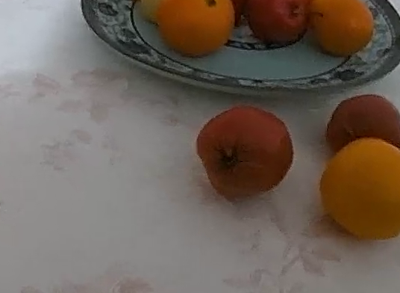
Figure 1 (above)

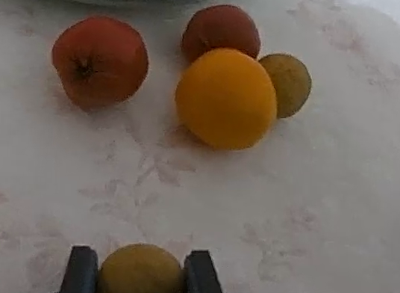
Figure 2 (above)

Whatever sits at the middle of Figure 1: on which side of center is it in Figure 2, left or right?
left
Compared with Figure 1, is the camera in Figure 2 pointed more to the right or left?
right
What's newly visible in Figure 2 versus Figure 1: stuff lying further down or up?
down
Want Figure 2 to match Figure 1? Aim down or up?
up
